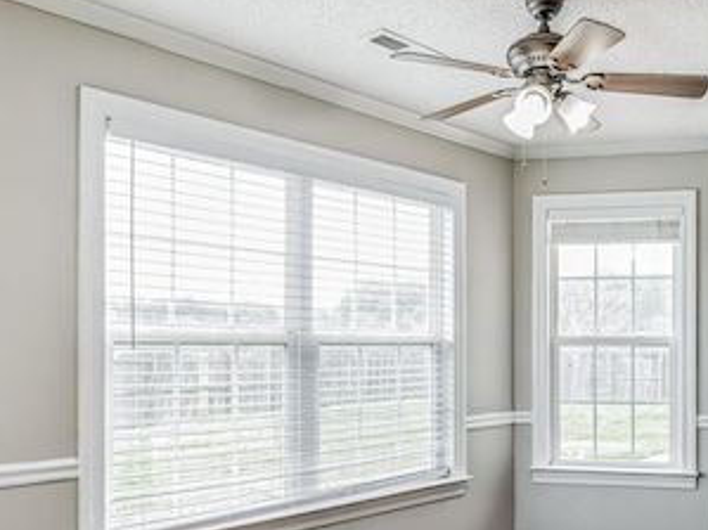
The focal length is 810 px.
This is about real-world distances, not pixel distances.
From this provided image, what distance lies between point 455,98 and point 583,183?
1.08 meters

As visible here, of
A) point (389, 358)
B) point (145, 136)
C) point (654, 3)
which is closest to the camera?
point (654, 3)

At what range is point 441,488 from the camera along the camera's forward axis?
402 centimetres

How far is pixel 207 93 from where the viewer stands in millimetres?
3357

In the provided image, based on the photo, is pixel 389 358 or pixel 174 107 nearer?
pixel 174 107

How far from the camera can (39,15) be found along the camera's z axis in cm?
297

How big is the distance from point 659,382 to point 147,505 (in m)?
2.71

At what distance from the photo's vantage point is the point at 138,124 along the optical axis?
124 inches

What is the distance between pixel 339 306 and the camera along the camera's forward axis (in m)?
3.72

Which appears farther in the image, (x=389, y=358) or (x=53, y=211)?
(x=389, y=358)

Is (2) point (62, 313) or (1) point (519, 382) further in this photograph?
(1) point (519, 382)

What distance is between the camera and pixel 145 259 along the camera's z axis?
10.3 ft

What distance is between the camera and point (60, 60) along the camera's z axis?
301 cm

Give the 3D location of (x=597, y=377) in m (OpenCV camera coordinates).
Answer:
(1.37, 0.63, 4.35)

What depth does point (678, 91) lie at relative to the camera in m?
2.52

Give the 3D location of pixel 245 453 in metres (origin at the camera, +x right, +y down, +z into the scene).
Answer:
(-0.43, 0.76, 3.33)

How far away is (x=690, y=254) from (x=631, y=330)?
53 centimetres

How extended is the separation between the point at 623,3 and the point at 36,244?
2083 mm

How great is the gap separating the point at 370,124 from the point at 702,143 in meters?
1.81

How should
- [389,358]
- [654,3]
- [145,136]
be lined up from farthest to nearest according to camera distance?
[389,358] > [145,136] > [654,3]

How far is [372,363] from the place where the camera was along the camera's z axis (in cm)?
385

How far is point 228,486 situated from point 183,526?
0.23m

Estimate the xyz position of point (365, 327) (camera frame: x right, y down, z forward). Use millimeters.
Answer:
(65, 299, 3827)
